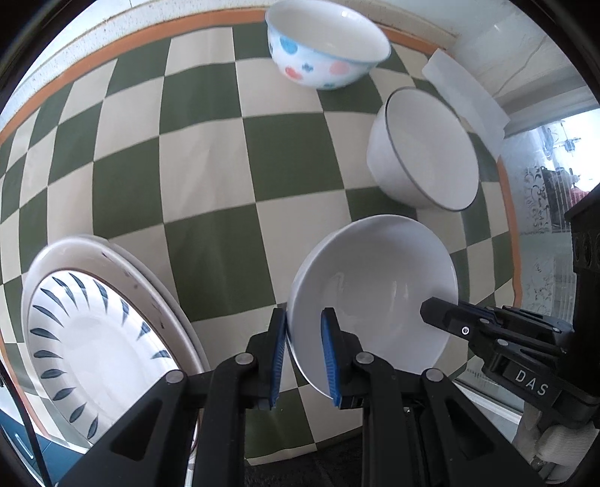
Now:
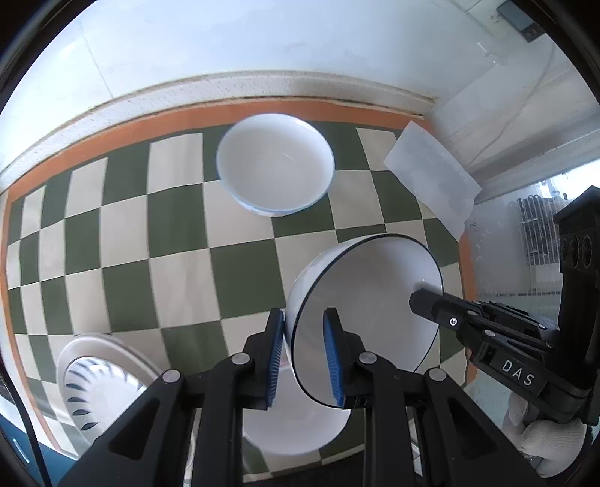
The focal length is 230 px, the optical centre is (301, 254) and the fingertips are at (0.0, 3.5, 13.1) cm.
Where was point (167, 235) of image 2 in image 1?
[187, 109]
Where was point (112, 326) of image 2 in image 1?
[99, 232]
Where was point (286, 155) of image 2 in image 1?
[329, 44]
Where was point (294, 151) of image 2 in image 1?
[341, 37]
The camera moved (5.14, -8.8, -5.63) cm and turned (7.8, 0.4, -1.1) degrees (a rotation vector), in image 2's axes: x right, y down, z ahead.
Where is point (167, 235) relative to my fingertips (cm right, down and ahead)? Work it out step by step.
Same point in image 1: (187, 109)
Lens distortion: too large to triangulate
Estimated depth ≈ 22.9 cm
Right of the camera ≈ -15.2 cm
Down from the camera ≈ -2.1 cm
From the fingertips = (right, down, depth) - fingertips = (-15.2, -2.1, 22.9) - (0.0, 3.5, 13.1) = (-15.2, -5.6, 9.8) cm
Is that point where the fingertips would close? no
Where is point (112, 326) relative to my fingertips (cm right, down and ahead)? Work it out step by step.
Same point in image 1: (99, 232)
Lens distortion: too large to triangulate
Estimated depth ≈ 19.6 cm
Right of the camera ≈ -22.7 cm
Down from the camera ≈ 8.7 cm
From the fingertips = (right, down, depth) - fingertips = (-22.7, 8.7, 19.6) - (0.0, 3.5, 13.1) = (-22.7, 5.2, 6.5) cm
Is that point where the fingertips would close? no
